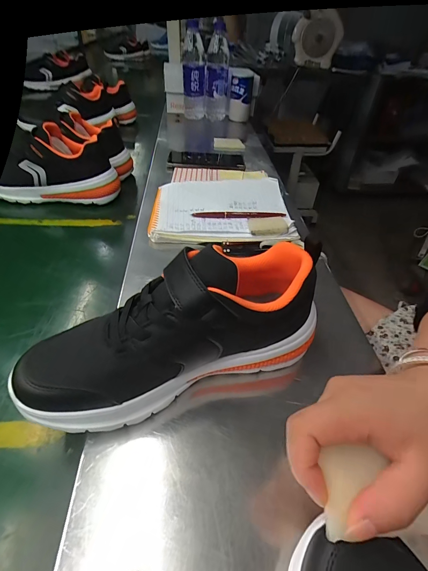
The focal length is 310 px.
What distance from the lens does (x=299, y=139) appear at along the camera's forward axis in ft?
5.415

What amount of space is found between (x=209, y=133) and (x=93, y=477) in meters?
0.956

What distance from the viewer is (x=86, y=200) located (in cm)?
54.3

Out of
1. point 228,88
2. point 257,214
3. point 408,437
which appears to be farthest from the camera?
point 228,88

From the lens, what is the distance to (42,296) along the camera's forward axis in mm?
376

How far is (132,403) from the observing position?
223mm

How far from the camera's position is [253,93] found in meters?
0.890

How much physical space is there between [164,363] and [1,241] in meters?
0.379

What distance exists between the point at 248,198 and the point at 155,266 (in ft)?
0.663

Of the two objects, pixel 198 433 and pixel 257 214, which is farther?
pixel 257 214

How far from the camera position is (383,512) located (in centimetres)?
14.6

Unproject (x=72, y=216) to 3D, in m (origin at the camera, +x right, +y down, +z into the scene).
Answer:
(-0.261, -0.127, 0.563)

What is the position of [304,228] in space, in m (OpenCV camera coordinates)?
(0.596, -0.374, 2.005)

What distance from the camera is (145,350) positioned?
0.208m

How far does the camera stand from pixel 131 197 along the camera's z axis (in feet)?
2.155

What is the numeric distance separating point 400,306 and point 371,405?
38.7 cm

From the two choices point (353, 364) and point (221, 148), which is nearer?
point (353, 364)

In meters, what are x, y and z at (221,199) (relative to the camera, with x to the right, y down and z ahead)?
(0.013, -0.140, 0.498)

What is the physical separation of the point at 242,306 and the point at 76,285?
0.264m

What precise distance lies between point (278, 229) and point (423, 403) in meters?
0.297

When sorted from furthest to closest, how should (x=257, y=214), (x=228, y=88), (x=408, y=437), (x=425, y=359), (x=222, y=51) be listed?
(x=228, y=88), (x=222, y=51), (x=257, y=214), (x=425, y=359), (x=408, y=437)

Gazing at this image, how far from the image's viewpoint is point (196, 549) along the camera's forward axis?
0.617ft

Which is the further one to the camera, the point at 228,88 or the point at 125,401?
the point at 228,88
